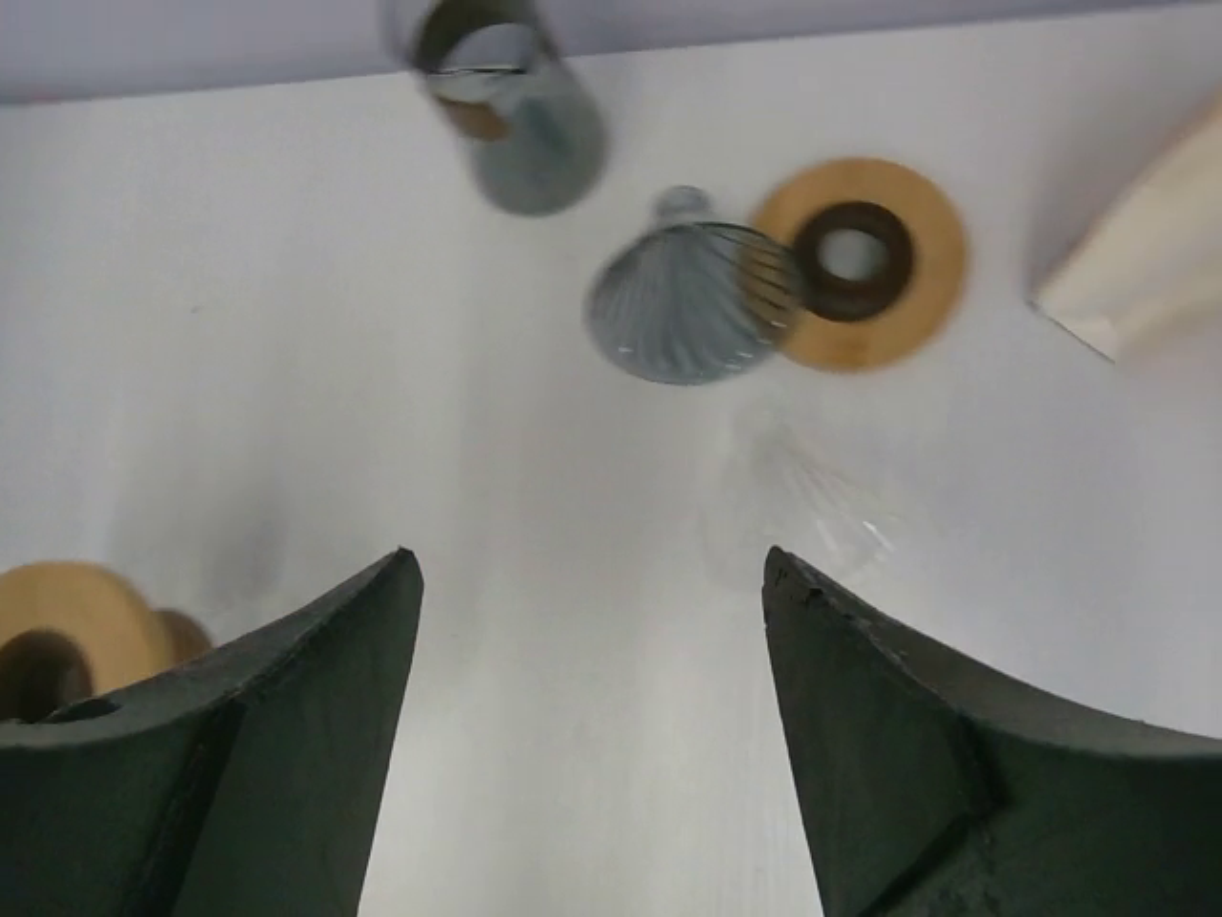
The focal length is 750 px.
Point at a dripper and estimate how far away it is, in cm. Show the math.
Location: (692, 304)
Opposite edges: (643, 377), (745, 227)
Apparent size = sqrt((745 - 643)**2 + (377 - 227)**2) = 181 px
True size ~ 10.0 cm
Depth = focal length * true size / apparent size = 750 * 10.0 / 181 = 41.4 cm
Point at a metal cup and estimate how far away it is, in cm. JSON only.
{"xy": [512, 115], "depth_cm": 37.3}
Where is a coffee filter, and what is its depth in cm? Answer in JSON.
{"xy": [1146, 237], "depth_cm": 33.2}
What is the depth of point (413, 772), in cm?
42.6
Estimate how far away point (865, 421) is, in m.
0.402
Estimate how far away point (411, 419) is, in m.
0.456
